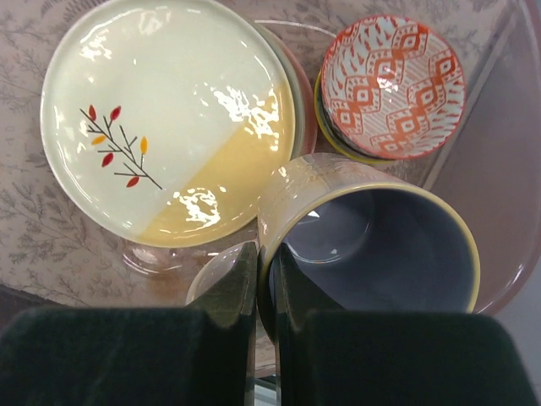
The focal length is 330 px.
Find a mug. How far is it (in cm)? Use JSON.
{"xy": [376, 240], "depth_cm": 21.5}
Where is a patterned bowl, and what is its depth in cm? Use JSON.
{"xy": [393, 88], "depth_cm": 30.0}
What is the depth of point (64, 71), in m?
0.266
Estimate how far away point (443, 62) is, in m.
0.268
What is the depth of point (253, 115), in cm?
27.8
